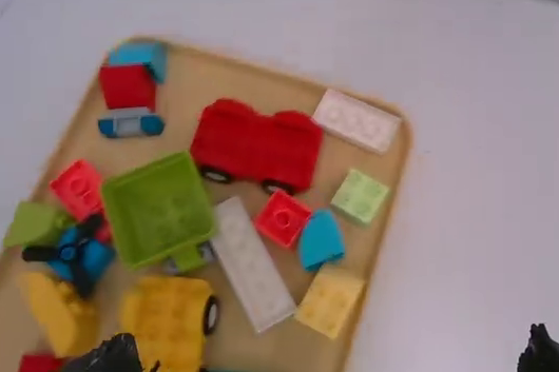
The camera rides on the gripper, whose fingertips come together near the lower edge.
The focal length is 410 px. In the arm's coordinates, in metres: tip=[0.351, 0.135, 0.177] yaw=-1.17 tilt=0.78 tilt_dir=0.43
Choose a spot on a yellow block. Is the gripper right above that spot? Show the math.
Yellow block: pixel (328, 305)
Going straight down, the gripper lands at: (336, 351)
Gap right in the picture ≈ -0.005 m
Gap up in the picture ≈ 0.030 m
Picture right, in the arm's axes = (cos(yaw), sin(yaw)) = (cos(-1.17), sin(-1.17)) = (0.390, -0.921)
Picture up, in the arm's axes = (-sin(yaw), cos(yaw)) = (0.921, 0.390)
Move = gap right × picture right + gap up × picture up = -0.005 × (0.390, -0.921) + 0.030 × (0.921, 0.390) = (0.026, 0.016) m
Goal = tip + move = (0.351, 0.135) + (0.026, 0.016) = (0.377, 0.151) m
Length of the move = √(0.026² + 0.016²) = 0.031 m
Lined up (within 0.02 m)? 0.031 ≥ 0.02, so no
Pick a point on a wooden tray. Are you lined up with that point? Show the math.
Wooden tray: pixel (290, 355)
Going straight down, the gripper lands at: (336, 351)
Gap right in the picture ≈ -0.033 m
Gap up in the picture ≈ -0.002 m
Picture right, in the arm's axes = (cos(yaw), sin(yaw)) = (cos(-1.17), sin(-1.17)) = (0.390, -0.921)
Picture up, in the arm's axes = (-sin(yaw), cos(yaw)) = (0.921, 0.390)
Move = gap right × picture right + gap up × picture up = -0.033 × (0.390, -0.921) + (-0.002) × (0.921, 0.390) = (-0.015, 0.030) m
Goal = tip + move = (0.351, 0.135) + (-0.015, 0.030) = (0.336, 0.165) m
Length of the move = √((-0.015)² + 0.030²) = 0.034 m
Lined up (within 0.02 m)? 0.034 ≥ 0.02, so no
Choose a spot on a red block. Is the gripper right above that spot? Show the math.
Red block: pixel (281, 221)
Going straight down, the gripper lands at: (336, 351)
Gap right in the picture ≈ -0.038 m
Gap up in the picture ≈ 0.089 m
Picture right, in the arm's axes = (cos(yaw), sin(yaw)) = (cos(-1.17), sin(-1.17)) = (0.390, -0.921)
Picture up, in the arm's axes = (-sin(yaw), cos(yaw)) = (0.921, 0.390)
Move = gap right × picture right + gap up × picture up = -0.038 × (0.390, -0.921) + 0.089 × (0.921, 0.390) = (0.067, 0.070) m
Goal = tip + move = (0.351, 0.135) + (0.067, 0.070) = (0.418, 0.205) m
Length of the move = √(0.067² + 0.070²) = 0.097 m
Lined up (within 0.02 m)? 0.097 ≥ 0.02, so no
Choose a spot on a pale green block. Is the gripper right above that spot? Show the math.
Pale green block: pixel (361, 195)
Going straight down, the gripper lands at: (336, 351)
Gap right in the picture ≈ 0.020 m
Gap up in the picture ≈ 0.109 m
Picture right, in the arm's axes = (cos(yaw), sin(yaw)) = (cos(-1.17), sin(-1.17)) = (0.390, -0.921)
Picture up, in the arm's axes = (-sin(yaw), cos(yaw)) = (0.921, 0.390)
Move = gap right × picture right + gap up × picture up = 0.020 × (0.390, -0.921) + 0.109 × (0.921, 0.390) = (0.108, 0.024) m
Goal = tip + move = (0.351, 0.135) + (0.108, 0.024) = (0.459, 0.159) m
Length of the move = √(0.108² + 0.024²) = 0.111 m
Lined up (within 0.02 m)? 0.111 ≥ 0.02, so no
